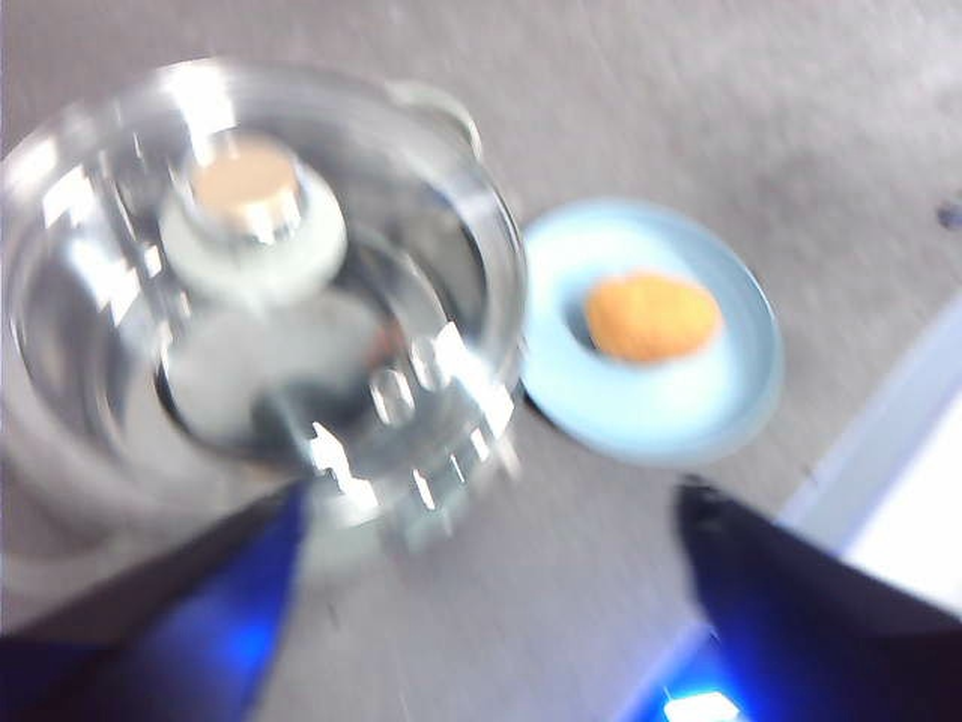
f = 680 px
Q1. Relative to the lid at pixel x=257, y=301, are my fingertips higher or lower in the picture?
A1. lower

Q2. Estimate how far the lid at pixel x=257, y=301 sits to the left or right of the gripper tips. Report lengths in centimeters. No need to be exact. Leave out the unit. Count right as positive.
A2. -10

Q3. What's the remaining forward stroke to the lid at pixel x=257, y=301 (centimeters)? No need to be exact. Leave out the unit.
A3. 16

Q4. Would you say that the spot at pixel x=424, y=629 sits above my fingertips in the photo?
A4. no

